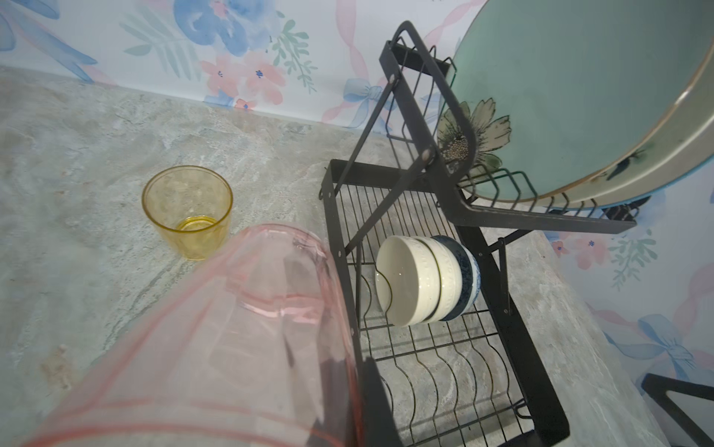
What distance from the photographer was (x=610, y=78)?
0.17 meters

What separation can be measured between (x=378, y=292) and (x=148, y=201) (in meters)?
0.31

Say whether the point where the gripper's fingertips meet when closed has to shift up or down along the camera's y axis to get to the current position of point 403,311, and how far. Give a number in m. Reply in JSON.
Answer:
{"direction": "down", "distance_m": 0.052}

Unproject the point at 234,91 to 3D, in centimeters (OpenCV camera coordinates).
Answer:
(-22.5, -24.7, 48.1)

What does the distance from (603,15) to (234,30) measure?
1.517 ft

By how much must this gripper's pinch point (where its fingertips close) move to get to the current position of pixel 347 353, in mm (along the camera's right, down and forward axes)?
(-1, -5, 5)

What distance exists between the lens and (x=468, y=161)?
16.2cm

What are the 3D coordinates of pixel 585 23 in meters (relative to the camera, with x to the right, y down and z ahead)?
(0.172, -0.141, 0.184)

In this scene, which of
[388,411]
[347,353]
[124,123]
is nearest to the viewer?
[388,411]

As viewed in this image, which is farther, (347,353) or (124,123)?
(124,123)

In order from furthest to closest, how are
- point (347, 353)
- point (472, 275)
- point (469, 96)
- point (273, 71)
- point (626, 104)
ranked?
1. point (273, 71)
2. point (472, 275)
3. point (469, 96)
4. point (626, 104)
5. point (347, 353)

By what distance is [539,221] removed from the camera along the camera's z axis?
0.20 m

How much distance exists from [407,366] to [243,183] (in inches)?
14.35

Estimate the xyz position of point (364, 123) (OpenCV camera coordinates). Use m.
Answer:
(0.033, -0.241, 0.613)

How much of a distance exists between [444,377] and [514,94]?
13.84 inches

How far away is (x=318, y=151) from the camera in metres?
0.51

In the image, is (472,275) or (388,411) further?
(472,275)

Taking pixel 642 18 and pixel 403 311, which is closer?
pixel 642 18

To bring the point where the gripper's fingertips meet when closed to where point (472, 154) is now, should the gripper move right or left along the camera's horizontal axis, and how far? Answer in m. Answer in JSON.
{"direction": "right", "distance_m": 0.078}

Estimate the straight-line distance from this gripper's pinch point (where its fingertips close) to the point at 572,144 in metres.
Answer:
0.21

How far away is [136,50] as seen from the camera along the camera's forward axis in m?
0.40

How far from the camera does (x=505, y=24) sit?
235 mm

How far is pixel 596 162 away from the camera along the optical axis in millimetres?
162

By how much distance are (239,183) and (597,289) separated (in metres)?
0.83

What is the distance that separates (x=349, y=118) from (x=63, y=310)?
54.9 cm

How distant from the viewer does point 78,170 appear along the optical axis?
1.072 feet

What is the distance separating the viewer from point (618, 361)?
53.1 cm
